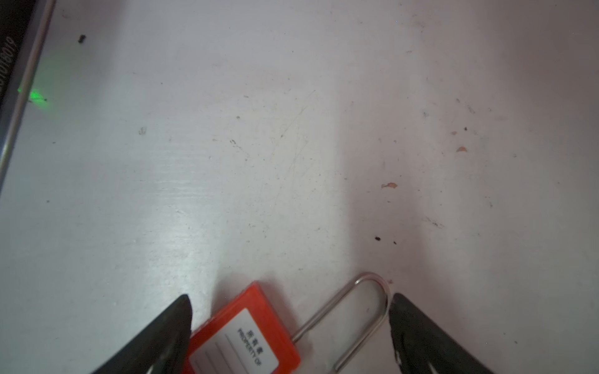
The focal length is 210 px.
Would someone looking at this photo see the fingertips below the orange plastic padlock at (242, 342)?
No.
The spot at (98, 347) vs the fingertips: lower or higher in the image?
Lower.
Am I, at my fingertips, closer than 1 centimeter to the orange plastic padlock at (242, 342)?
No.
